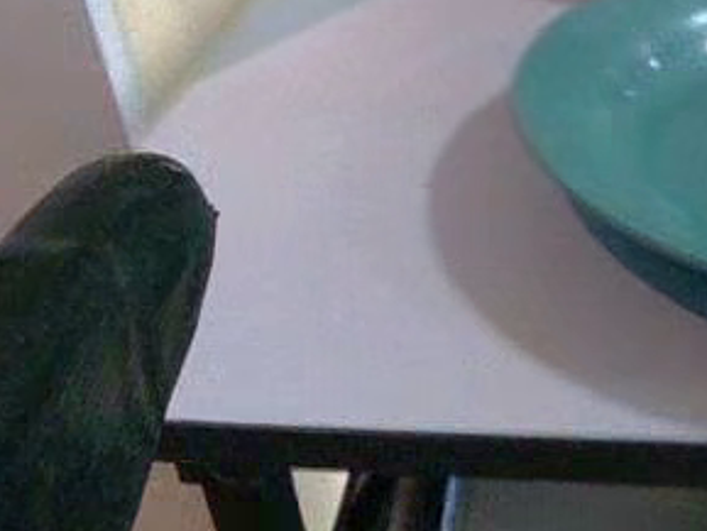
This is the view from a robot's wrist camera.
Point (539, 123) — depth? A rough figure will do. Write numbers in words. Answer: twenty-nine centimetres
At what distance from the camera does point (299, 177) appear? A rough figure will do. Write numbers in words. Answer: thirty-five centimetres
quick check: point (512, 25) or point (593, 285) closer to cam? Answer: point (593, 285)
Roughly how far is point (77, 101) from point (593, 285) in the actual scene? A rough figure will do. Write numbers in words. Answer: twenty-three centimetres
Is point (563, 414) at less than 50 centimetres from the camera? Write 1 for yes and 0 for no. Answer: 1
